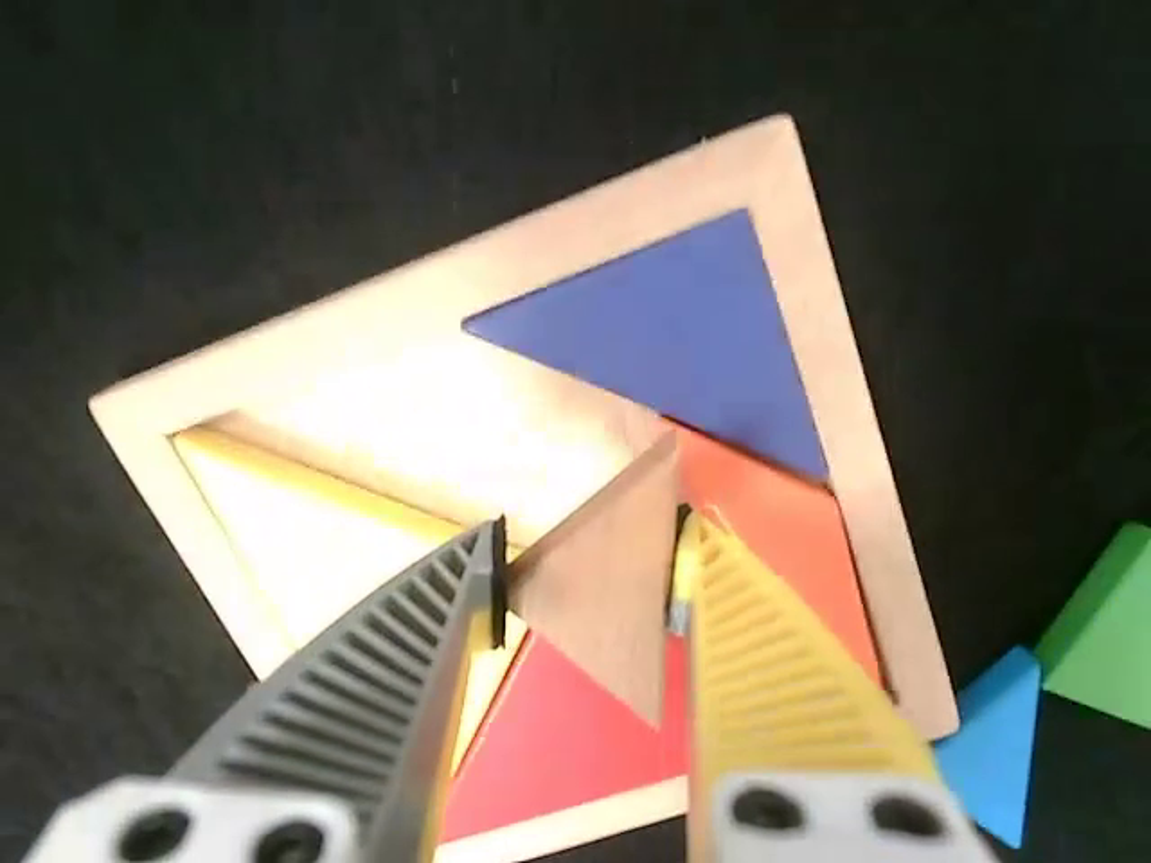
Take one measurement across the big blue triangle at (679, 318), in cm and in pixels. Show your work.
Real size ≈ 3.2 cm
Opposite edges: (644, 403), (723, 216)
Size in the image = √((723 - 644)² + (403 - 216)²) = 203 px
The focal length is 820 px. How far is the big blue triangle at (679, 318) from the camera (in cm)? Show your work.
Depth = focal length × real size / size in the image = 820 × 3.2 / 203 = 12.9 cm
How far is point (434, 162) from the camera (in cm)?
12.7
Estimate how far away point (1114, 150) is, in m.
0.126
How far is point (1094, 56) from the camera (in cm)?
12.1
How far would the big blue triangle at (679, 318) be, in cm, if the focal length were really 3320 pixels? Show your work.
Depth = focal length × real size / size in the image = 3320 × 3.2 / 203 = 52.3 cm
